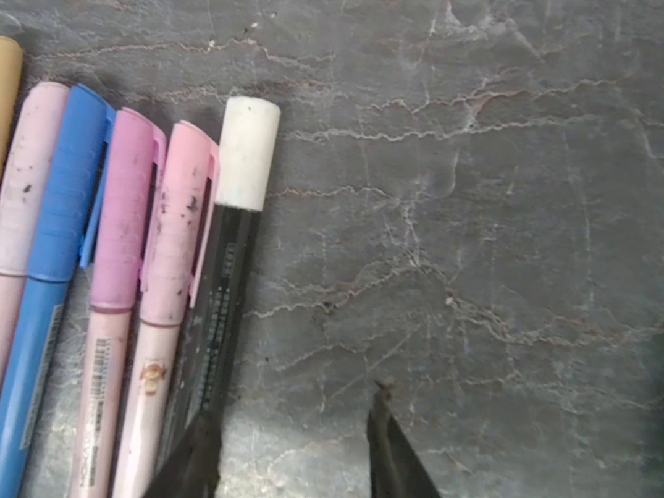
Q: The black-and-white pen near (216,303) on the left side of the tool? Reply YES or NO.
A: YES
Q: What's the approach distance from the fingertips to the black-and-white pen near (216,303)? [millimeters] Tell me briefly.
A: Looks like 34 millimetres.
Q: If I want the jaws centered on the black-and-white pen near (216,303) vertically in the wrist view, how far up or down do I go? [millimeters] Tell me briefly.
A: It's 7 millimetres up.
